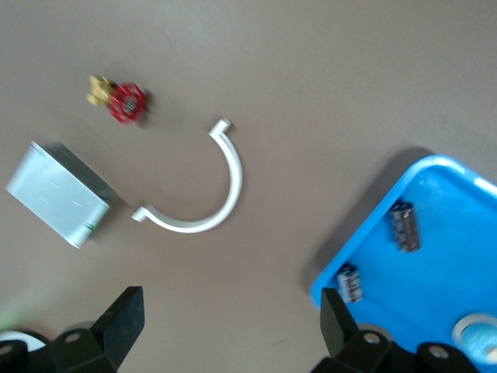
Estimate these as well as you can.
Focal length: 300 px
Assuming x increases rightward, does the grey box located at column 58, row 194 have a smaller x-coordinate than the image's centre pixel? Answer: Yes.
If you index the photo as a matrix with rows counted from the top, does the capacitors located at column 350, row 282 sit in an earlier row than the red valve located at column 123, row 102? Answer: No.
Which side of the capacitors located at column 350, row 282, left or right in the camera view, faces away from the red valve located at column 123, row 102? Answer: Right.
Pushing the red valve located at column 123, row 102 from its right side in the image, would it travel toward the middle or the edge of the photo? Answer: The edge.
